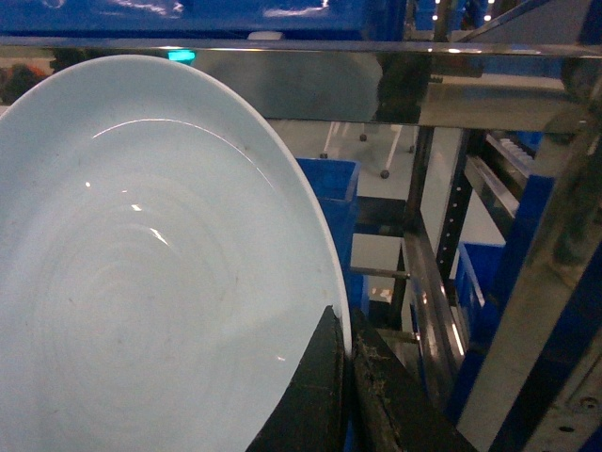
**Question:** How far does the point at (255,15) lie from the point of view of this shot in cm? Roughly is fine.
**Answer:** 23

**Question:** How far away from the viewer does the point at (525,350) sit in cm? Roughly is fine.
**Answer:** 27

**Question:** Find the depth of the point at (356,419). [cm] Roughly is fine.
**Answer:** 8

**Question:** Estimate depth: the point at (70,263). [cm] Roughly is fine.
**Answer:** 15

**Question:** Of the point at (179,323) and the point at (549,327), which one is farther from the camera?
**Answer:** point at (549,327)

